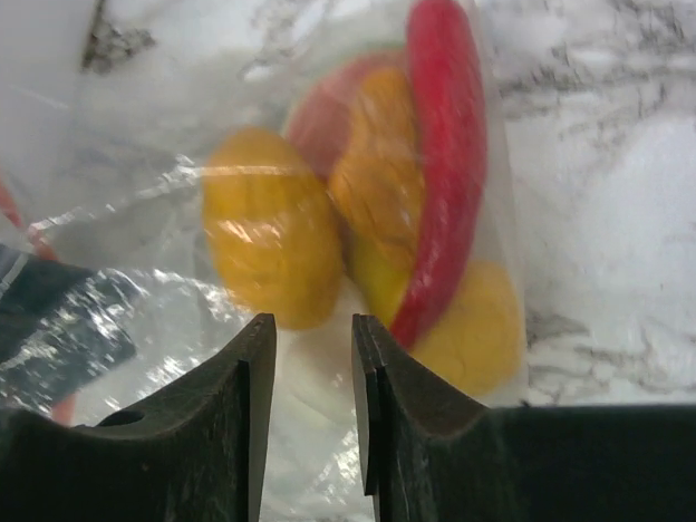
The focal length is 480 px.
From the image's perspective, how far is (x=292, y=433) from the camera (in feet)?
1.032

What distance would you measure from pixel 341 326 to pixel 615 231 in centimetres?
13.4

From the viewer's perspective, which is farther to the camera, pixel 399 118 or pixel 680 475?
pixel 399 118

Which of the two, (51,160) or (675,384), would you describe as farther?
(51,160)

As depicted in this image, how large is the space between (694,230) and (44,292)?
32.6cm

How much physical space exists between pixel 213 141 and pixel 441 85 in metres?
0.173

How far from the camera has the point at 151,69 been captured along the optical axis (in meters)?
0.316

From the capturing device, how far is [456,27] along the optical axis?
0.188 m

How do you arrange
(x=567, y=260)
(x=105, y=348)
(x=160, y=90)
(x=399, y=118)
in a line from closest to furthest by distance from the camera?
(x=399, y=118), (x=105, y=348), (x=567, y=260), (x=160, y=90)

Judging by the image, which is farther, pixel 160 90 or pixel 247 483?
pixel 160 90

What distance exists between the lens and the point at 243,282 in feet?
0.657

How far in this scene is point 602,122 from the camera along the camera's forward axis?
0.725ft

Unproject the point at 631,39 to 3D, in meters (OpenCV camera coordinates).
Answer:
(0.124, -0.097, 0.212)

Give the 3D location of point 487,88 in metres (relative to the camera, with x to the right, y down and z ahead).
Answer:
(0.068, -0.084, 0.237)

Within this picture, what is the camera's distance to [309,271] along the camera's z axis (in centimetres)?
19.8

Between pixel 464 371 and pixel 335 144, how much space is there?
0.349 ft

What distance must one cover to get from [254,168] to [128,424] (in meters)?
0.142

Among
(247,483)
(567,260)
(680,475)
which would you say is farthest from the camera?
(567,260)

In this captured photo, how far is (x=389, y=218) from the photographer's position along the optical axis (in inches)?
7.62

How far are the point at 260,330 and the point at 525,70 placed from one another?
0.185 m

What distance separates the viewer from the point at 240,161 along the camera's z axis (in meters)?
0.199

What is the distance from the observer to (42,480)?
3.3 centimetres

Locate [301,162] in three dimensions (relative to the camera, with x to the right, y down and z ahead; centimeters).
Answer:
(-1.9, -4.1, 20.0)
